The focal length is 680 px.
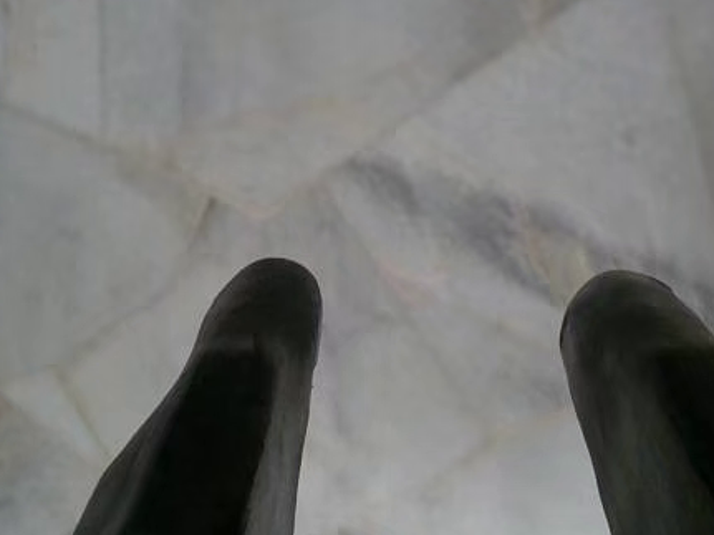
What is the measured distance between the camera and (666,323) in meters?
0.080

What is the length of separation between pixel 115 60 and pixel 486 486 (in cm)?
60.8

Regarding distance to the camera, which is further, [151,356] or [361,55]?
[151,356]

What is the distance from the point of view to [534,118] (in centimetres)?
62.4

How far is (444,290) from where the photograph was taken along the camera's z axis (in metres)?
0.653

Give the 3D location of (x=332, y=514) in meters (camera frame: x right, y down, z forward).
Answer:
(-0.026, 0.256, 0.693)

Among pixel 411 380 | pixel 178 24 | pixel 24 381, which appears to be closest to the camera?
pixel 411 380

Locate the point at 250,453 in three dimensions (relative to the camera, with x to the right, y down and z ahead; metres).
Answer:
(-0.010, 0.017, 0.063)

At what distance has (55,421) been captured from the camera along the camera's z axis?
819mm

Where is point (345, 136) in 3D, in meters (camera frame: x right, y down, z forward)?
(-0.012, -0.131, 0.675)

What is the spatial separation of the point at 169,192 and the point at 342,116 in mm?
211

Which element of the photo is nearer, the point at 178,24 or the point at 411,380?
the point at 411,380

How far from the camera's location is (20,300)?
82.7 cm

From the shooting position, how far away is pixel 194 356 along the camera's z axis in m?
0.078

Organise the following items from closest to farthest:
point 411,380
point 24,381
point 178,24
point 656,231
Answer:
1. point 656,231
2. point 411,380
3. point 178,24
4. point 24,381

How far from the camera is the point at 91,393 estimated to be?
796 mm

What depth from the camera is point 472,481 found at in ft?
2.143

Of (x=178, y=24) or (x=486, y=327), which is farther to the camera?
(x=178, y=24)

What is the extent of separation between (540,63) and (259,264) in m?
0.580

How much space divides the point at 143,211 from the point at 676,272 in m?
0.555

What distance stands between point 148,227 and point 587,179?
46.7cm

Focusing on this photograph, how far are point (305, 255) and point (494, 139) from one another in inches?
8.69

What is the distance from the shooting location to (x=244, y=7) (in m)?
0.705
